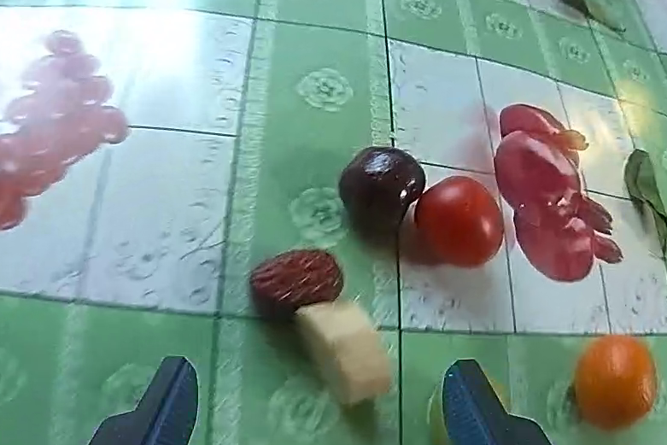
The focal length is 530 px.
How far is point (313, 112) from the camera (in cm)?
20.5
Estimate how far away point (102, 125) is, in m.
0.183
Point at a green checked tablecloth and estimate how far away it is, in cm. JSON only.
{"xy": [67, 336], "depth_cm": 15.2}
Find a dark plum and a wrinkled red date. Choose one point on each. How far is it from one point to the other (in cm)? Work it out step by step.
Dark plum: pixel (383, 188), depth ~ 17.4 cm
Wrinkled red date: pixel (297, 280), depth ~ 15.7 cm
Difference in the image plane ~ 4.0 cm
Depth difference = 17.4 - 15.7 = 1.7 cm
Distance = sqrt(difference in the image plane**2 + depth difference**2) = sqrt(4.0**2 + 1.7**2) = 4.3 cm
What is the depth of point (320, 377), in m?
0.164
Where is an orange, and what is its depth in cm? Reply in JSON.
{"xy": [615, 379], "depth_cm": 15.6}
